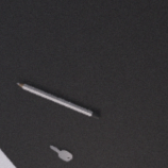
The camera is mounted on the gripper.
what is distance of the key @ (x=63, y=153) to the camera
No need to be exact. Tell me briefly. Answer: About 16 in from the camera.
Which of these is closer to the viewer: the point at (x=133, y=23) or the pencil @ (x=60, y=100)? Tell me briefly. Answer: The point at (x=133, y=23) is nearer the lens.
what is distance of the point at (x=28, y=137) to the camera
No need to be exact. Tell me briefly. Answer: Approximately 16 in.
